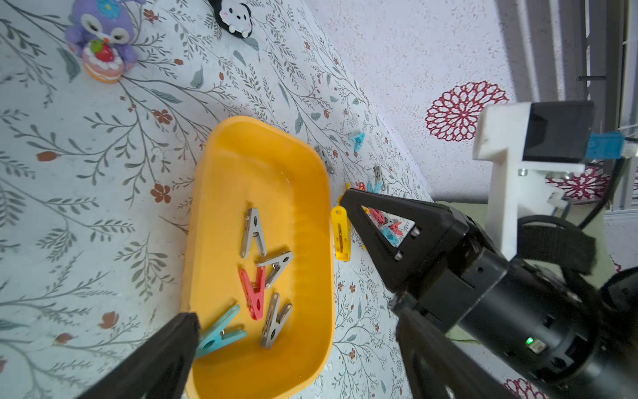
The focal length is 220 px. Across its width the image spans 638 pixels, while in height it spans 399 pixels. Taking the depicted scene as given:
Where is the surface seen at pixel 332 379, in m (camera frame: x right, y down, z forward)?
(0.044, 0.252, 0.329)

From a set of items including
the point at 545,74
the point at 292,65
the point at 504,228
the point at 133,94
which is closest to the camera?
the point at 504,228

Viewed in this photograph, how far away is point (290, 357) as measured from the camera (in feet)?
0.812

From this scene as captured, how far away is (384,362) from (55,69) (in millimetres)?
590

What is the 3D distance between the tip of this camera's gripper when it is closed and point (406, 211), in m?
0.096

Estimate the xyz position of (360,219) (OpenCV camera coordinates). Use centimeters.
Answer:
(4.5, 1.6, 17.4)

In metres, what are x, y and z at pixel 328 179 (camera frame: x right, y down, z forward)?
(0.034, -0.024, 0.300)

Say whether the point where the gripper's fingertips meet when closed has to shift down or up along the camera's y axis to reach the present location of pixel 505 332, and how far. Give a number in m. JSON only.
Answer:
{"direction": "down", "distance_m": 0.018}

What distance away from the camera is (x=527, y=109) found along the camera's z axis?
0.121 metres

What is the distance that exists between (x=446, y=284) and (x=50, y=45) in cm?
33.4

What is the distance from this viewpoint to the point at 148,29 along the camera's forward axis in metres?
0.237

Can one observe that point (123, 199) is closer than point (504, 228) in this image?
No

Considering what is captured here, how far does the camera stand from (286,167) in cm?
31.1

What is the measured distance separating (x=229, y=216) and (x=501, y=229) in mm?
230

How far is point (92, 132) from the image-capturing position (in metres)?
0.191

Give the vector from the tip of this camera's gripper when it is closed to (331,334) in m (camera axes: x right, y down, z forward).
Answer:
(0.033, 0.096, 0.160)

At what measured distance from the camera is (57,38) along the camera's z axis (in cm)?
18.6

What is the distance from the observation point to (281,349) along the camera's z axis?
0.257 metres

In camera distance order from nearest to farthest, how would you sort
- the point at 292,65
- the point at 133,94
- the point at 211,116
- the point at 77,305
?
the point at 77,305 < the point at 133,94 < the point at 211,116 < the point at 292,65

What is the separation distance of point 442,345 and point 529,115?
125mm

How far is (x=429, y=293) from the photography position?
4.95 inches

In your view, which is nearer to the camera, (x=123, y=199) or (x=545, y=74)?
(x=123, y=199)

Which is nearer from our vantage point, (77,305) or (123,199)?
(77,305)

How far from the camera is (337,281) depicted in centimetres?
37.4

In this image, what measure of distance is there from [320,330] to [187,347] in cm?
21.2

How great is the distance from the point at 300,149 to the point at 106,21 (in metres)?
0.196

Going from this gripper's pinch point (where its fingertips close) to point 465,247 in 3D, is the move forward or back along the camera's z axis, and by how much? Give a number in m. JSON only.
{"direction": "forward", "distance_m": 0.031}
